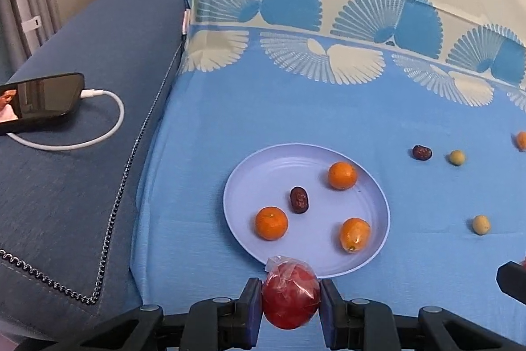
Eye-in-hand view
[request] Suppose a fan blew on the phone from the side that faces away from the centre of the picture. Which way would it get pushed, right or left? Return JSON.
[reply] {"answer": "right"}
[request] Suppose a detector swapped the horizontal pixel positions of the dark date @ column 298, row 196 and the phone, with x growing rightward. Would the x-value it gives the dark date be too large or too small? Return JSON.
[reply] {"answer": "too small"}
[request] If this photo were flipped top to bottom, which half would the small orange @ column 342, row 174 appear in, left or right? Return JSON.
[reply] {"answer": "right"}
